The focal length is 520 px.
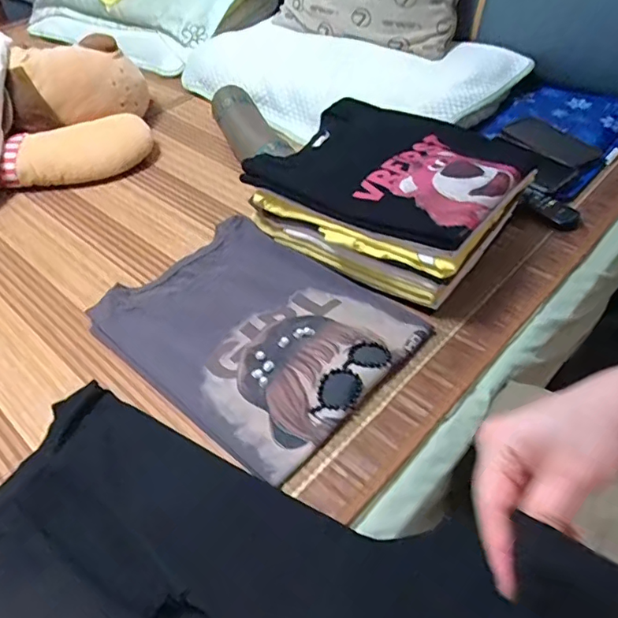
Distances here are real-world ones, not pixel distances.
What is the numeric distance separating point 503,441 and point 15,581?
435 millimetres

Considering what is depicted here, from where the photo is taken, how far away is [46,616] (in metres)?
0.438

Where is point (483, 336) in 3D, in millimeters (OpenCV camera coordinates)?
(218, 35, 651)

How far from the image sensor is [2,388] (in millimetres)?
638

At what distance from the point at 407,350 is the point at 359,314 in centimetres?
8.0

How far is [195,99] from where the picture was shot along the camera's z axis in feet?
3.971

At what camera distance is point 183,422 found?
579mm

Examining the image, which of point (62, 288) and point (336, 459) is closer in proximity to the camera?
point (336, 459)

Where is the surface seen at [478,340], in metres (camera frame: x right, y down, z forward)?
(0.211, 0.039, 0.648)

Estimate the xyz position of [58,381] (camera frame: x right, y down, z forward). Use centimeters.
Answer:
(-30.8, 8.9, 64.2)

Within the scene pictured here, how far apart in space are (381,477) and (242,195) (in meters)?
0.567

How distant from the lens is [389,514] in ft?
1.648

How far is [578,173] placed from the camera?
35.19 inches

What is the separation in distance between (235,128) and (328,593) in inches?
33.50

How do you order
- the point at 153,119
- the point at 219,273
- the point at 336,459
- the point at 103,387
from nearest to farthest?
the point at 336,459, the point at 103,387, the point at 219,273, the point at 153,119

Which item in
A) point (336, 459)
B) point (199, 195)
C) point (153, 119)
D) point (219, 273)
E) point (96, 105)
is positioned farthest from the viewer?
point (153, 119)

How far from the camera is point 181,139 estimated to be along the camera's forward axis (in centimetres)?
109.2

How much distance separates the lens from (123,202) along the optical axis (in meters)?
0.938

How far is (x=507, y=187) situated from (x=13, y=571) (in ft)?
2.209

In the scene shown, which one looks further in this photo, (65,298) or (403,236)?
(65,298)

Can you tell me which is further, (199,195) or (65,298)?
(199,195)

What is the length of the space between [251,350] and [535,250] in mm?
450

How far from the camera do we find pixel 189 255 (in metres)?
0.805
